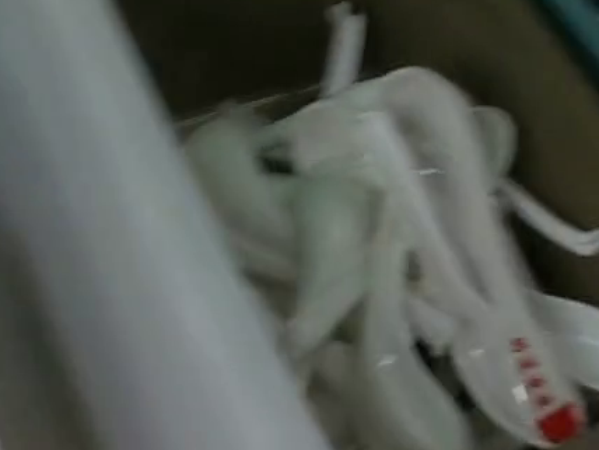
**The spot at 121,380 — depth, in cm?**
Maybe 48 centimetres.

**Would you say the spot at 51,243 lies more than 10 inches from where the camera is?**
Yep.

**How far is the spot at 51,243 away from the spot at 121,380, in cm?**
Just about 7 centimetres.

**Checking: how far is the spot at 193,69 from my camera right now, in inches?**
Somewhere near 23 inches.

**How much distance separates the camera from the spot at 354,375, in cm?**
Around 47 centimetres.

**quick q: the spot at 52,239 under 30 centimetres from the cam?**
Nope.

